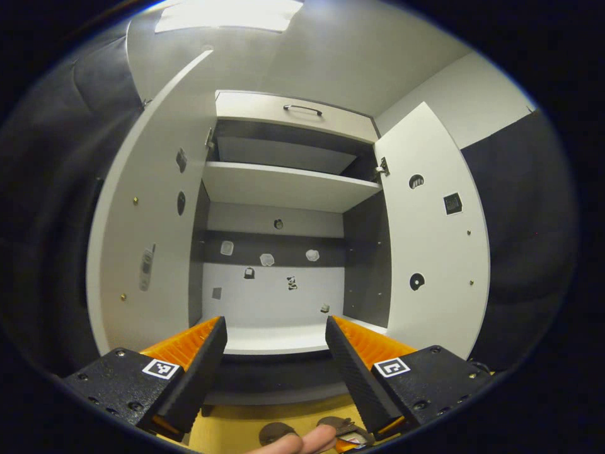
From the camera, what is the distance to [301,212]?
709 mm

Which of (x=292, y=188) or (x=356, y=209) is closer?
(x=292, y=188)

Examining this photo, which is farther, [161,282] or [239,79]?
[239,79]

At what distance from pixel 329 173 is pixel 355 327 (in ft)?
2.378

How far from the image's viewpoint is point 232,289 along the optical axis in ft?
1.882

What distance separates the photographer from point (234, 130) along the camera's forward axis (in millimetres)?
489

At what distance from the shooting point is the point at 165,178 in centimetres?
19.3

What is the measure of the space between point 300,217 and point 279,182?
8.73 inches

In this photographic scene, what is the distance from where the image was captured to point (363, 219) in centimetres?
61.7

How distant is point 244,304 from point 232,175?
0.438 metres

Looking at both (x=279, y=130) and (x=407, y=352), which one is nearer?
(x=407, y=352)

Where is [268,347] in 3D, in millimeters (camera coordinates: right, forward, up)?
(-63, 350, -287)

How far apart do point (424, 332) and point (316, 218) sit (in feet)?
1.777

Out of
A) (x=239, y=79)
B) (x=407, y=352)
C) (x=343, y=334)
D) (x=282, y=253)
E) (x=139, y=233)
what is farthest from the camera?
(x=239, y=79)

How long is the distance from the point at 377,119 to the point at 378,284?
6.373 feet

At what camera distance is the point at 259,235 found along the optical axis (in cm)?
64.4

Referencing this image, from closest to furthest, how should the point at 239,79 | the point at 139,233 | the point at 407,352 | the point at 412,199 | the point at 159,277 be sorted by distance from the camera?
the point at 407,352 → the point at 139,233 → the point at 159,277 → the point at 412,199 → the point at 239,79

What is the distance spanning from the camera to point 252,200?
0.633 metres

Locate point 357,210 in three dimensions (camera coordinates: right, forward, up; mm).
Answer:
(184, 659, 61)

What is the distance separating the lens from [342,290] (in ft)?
2.231

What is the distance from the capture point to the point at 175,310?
0.748ft

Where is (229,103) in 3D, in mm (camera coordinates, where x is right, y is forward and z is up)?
(-196, 452, 412)

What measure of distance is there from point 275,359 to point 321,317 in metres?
0.230
